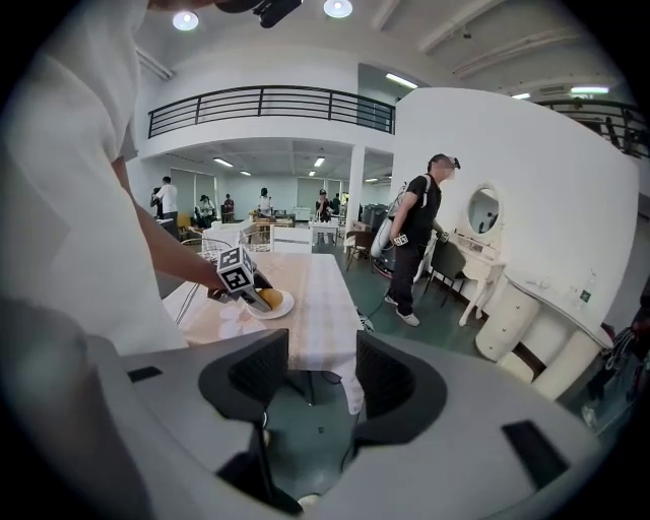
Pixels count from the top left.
Q: Let me know the depth of the surface at [433, 192]. (in m)
A: 1.03 m.
Q: Which lies at the greater depth: the surface at [329, 159] or the marker cube at [237, 271]?
A: The surface at [329, 159].
Q: What's the depth to the surface at [310, 381] (m)?
A: 0.62 m.
